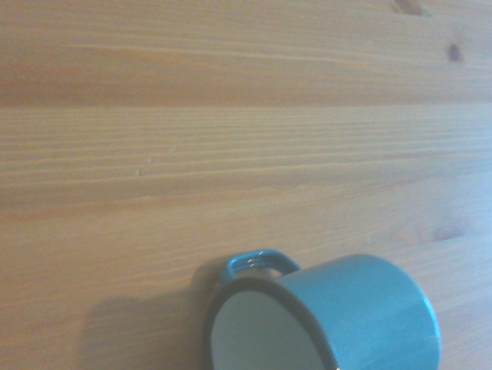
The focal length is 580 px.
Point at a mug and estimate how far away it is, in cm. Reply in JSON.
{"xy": [318, 352], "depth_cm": 23.4}
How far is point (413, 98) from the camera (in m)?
0.454
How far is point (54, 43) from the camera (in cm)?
31.1
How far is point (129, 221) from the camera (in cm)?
29.9
